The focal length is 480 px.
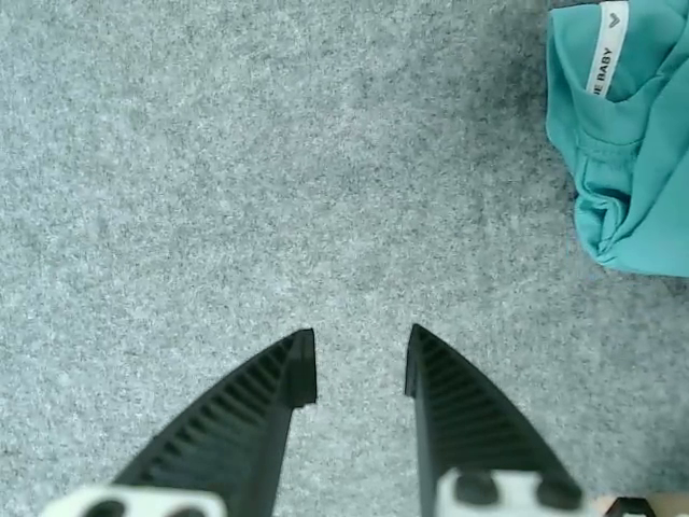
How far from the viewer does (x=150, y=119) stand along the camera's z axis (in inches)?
10.91

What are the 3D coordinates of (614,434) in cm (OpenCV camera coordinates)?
(13.4, 8.6, 24.1)

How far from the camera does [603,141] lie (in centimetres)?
20.1

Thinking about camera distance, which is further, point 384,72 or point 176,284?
point 176,284

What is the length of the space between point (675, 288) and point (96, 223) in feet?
1.03

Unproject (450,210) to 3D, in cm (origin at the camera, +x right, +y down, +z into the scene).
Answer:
(5.5, -2.5, 24.5)

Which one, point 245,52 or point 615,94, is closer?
point 615,94

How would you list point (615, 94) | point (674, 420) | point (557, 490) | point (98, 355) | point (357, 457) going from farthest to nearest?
point (98, 355), point (357, 457), point (674, 420), point (615, 94), point (557, 490)

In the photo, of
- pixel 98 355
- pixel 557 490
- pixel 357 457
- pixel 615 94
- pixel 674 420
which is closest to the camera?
pixel 557 490

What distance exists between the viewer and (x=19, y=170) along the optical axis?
30.4 cm

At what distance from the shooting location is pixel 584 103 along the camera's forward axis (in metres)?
0.20

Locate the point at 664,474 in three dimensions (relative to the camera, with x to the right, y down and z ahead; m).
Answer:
(0.158, 0.105, 0.238)

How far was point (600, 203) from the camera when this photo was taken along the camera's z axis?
0.21 m

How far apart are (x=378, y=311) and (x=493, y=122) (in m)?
0.11

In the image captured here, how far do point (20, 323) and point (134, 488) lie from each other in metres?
0.30

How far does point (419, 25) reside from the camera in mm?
236

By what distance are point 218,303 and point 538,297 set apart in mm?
176

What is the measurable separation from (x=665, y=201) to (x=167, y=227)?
0.25 m

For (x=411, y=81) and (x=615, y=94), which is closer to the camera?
(x=615, y=94)

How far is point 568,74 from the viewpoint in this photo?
0.20 m

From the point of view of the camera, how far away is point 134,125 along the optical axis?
280 mm

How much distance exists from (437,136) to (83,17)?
21.3 cm

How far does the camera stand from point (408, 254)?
0.833ft
